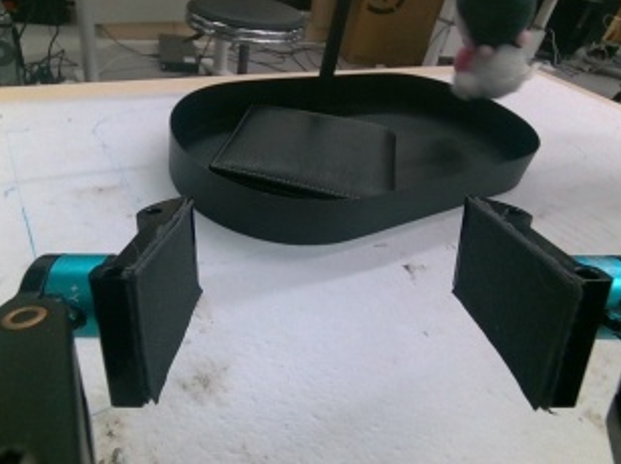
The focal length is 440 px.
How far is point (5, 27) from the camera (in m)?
1.278
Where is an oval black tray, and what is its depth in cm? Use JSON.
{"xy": [469, 145], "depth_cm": 38.3}
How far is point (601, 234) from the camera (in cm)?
30.1
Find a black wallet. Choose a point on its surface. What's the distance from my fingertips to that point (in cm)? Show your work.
Where the fingertips would meet: pixel (326, 252), depth ≈ 11.4 cm
Black wallet: pixel (296, 153), depth ≈ 28.7 cm
Forward = object depth - fingertip depth = 28.7 - 11.4 = 17.3 cm
Right of the fingertips ≈ -0.5 cm
Down from the fingertips ≈ -5.3 cm
Total distance = sqrt(forward^2 + right^2 + down^2) = sqrt(17.3^2 + (-0.5)^2 + (-5.3)^2) = 18.1 cm
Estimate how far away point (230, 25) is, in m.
1.056
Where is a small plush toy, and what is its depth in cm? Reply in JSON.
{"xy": [489, 75], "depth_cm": 33.8}
